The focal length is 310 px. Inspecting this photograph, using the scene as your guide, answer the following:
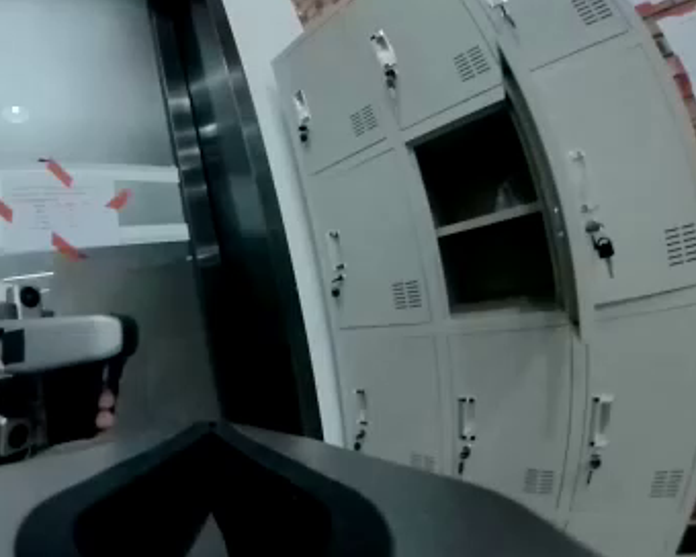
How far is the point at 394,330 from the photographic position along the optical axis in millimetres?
824

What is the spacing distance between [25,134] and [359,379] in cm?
115.4

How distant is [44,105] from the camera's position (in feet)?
1.623

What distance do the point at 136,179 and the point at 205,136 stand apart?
0.917ft

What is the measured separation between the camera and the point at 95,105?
24.42 inches

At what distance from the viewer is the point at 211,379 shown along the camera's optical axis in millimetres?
817

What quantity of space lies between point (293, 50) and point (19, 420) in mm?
1114

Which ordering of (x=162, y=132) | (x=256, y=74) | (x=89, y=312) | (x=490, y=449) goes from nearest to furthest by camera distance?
(x=89, y=312), (x=490, y=449), (x=162, y=132), (x=256, y=74)

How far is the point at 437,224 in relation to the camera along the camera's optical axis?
786 mm

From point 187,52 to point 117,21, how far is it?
0.299 meters

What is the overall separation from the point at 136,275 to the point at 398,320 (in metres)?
0.692

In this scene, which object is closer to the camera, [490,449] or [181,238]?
[490,449]

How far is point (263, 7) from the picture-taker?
104.3 centimetres

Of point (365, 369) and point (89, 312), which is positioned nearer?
point (89, 312)

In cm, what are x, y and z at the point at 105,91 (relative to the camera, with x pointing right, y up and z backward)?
(-68.3, 59.6, -65.0)

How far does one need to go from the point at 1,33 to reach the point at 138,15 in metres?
0.531

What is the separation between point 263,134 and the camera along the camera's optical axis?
34.19 inches

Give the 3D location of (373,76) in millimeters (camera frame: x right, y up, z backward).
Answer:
(97, 512, -751)

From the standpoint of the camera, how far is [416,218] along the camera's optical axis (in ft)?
2.495

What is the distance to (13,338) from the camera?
0.095m

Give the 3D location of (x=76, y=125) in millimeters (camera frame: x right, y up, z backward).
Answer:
(-705, 443, -572)

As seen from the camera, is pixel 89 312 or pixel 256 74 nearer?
pixel 89 312

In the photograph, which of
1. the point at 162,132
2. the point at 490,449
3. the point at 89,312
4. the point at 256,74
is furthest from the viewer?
the point at 256,74
